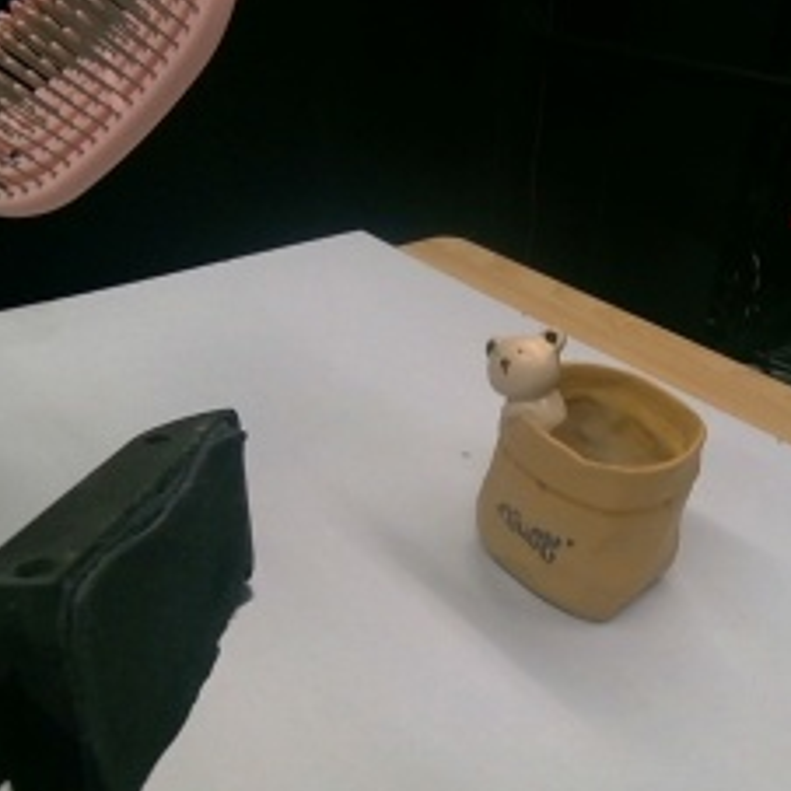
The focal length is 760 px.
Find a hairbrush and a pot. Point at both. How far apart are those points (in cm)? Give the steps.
Hairbrush: at (50, 82), depth: about 21.6 cm
Pot: at (589, 488), depth: about 26.7 cm
Offset in the image plane: about 20.1 cm
Depth offset = 26.7 - 21.6 = 5.1 cm
Straight-line distance = sqrt(offset in the image plane^2 + depth offset^2) = sqrt(20.1^2 + 5.1^2) = 20.7 cm
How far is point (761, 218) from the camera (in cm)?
171.6
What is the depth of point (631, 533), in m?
0.277
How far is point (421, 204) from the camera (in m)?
1.513
